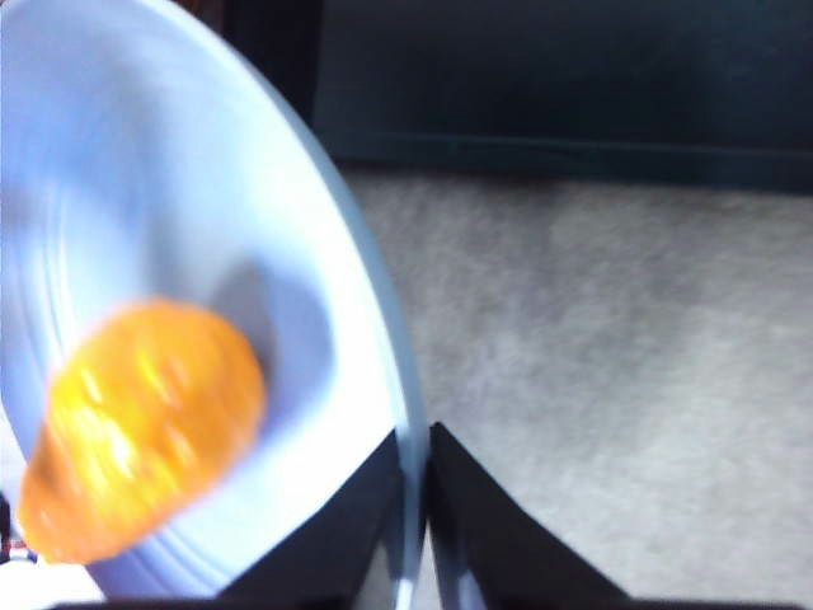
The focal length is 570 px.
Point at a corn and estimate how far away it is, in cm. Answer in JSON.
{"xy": [140, 425], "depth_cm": 13.5}
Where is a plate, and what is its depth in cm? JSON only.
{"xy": [153, 189], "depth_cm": 15.0}
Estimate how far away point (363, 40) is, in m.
0.23
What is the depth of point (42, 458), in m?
0.15
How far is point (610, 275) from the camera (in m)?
0.18
